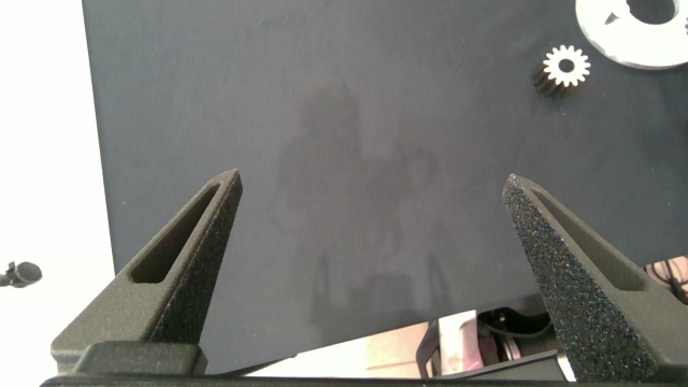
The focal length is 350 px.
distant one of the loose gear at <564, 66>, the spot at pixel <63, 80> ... the spot at pixel <63, 80>
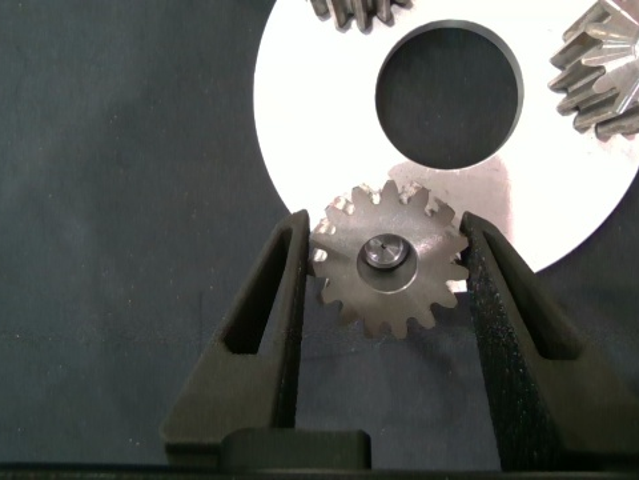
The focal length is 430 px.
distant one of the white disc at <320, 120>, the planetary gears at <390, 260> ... the white disc
